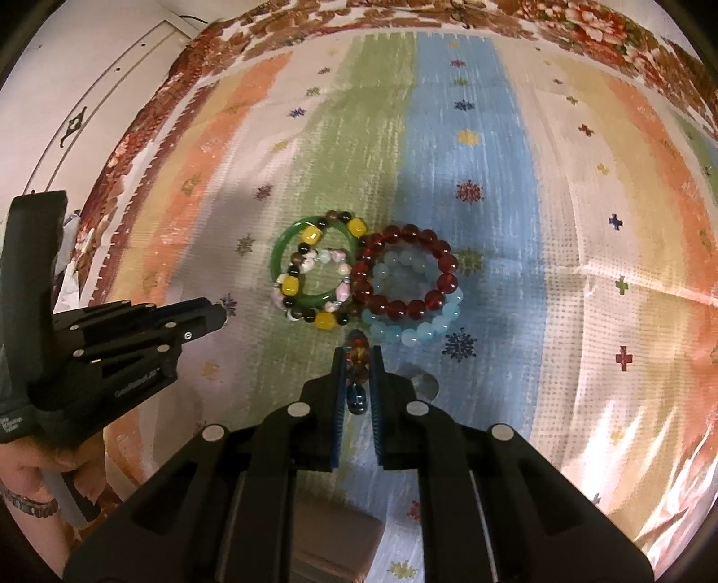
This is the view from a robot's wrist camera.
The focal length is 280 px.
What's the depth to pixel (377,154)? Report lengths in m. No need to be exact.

Pixel (377,154) sits about 0.23 meters away.

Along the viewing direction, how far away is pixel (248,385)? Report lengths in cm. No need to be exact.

The camera is 20 centimeters from pixel (248,385).

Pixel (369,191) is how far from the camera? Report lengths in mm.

The camera is 219 millimeters from pixel (369,191).

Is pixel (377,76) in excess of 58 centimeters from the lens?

Nope

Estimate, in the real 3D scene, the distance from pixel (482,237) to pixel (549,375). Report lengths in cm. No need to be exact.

~11 centimeters

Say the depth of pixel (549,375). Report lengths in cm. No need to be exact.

That's 15 centimeters.

